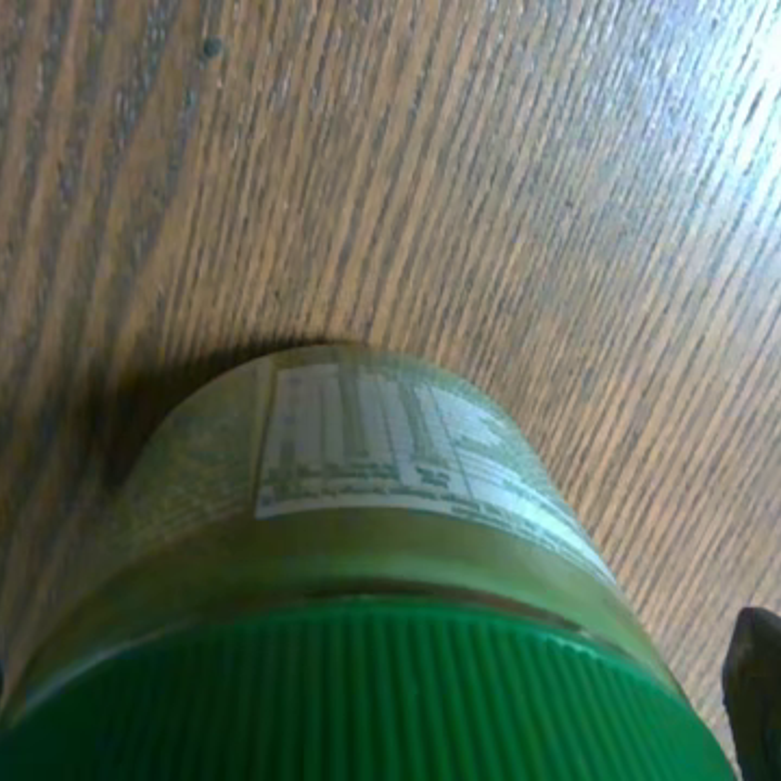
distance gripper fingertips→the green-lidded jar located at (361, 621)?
4.9 centimeters
